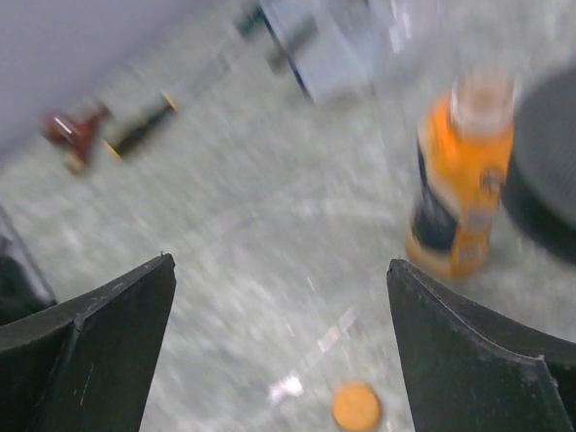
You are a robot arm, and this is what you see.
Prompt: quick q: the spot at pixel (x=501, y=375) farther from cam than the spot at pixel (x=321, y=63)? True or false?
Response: false

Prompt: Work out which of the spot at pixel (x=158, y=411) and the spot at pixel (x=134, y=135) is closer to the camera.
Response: the spot at pixel (x=158, y=411)

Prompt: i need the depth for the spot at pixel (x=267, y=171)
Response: 19.2 inches

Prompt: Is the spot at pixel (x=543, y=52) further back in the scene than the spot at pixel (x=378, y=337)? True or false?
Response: true

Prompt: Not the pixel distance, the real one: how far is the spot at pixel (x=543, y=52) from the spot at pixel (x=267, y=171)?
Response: 13.7 inches

